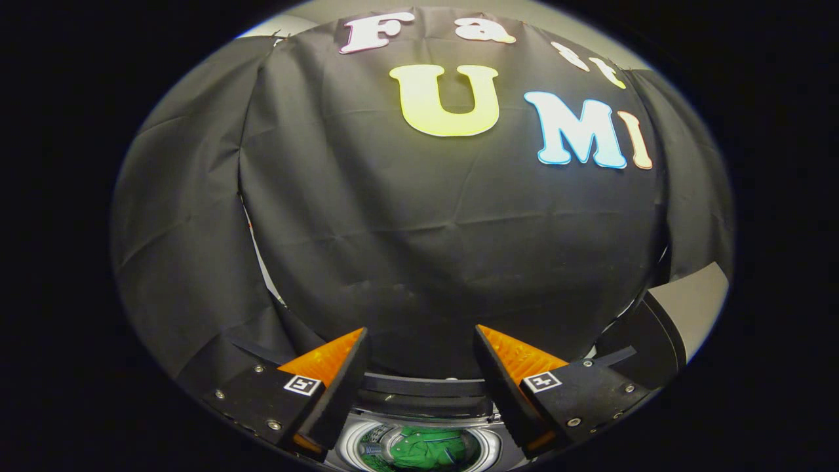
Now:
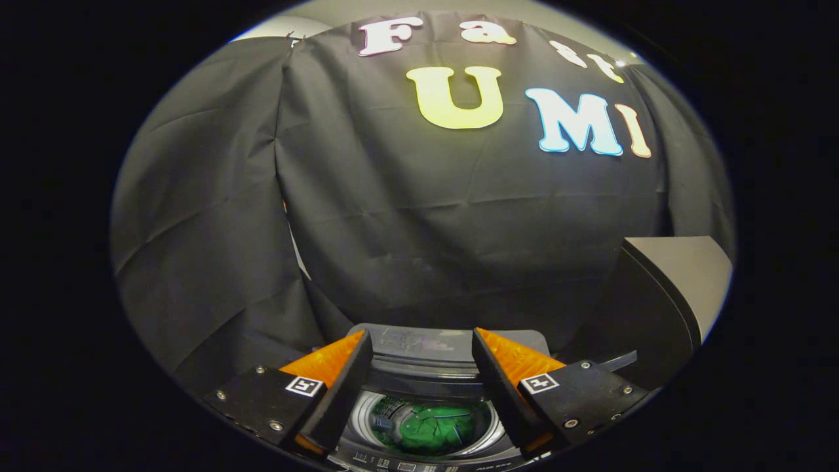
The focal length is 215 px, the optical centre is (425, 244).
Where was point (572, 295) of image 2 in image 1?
[565, 316]
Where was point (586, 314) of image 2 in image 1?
[578, 333]
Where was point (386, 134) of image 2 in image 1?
[362, 142]
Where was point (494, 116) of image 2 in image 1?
[489, 122]
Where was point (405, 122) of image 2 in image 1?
[385, 129]
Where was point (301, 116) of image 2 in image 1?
[268, 121]
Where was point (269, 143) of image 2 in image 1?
[233, 154]
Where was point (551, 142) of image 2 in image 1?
[551, 153]
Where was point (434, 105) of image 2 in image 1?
[419, 108]
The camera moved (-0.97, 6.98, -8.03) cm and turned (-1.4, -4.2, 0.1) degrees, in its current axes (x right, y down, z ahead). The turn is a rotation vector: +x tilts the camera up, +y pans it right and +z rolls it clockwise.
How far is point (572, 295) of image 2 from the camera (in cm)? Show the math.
In image 1: (565, 316)
Lens distortion: too large to triangulate
Depth by eye ≈ 73.3 cm
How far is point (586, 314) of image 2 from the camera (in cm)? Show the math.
In image 1: (578, 333)
Lens distortion: too large to triangulate
Depth by eye ≈ 75.4 cm
